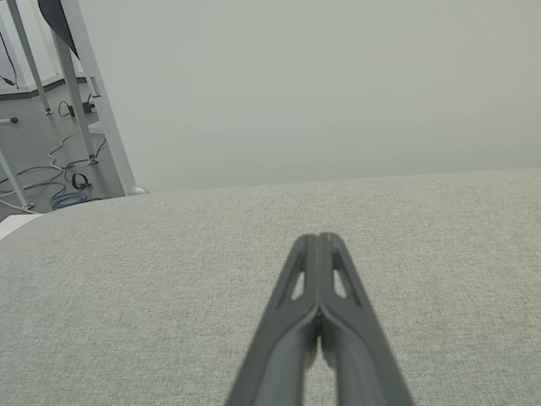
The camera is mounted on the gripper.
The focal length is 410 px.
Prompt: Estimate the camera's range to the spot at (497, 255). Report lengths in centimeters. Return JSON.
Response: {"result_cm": 31.3}

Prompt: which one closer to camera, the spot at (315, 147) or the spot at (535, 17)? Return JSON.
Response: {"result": "spot at (535, 17)"}

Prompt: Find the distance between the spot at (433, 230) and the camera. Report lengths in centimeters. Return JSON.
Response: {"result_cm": 35.7}

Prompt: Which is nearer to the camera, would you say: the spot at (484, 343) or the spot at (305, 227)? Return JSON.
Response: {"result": "spot at (484, 343)"}

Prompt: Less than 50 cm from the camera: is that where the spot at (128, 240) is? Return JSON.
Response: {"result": true}

